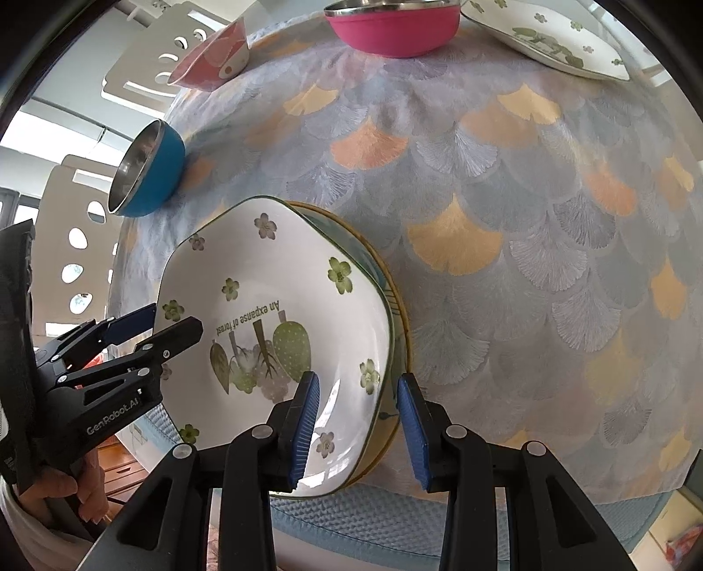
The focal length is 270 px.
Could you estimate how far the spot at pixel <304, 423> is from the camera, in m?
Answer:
0.085 meters.
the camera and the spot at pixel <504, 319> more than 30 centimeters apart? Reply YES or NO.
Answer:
NO.
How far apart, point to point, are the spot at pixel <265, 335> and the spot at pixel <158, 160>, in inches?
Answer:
8.4 inches.
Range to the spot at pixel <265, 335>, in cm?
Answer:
17.1 centimeters.
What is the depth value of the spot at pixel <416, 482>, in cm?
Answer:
14.9 centimeters.
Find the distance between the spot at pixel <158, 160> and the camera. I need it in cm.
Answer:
18.3 centimeters.
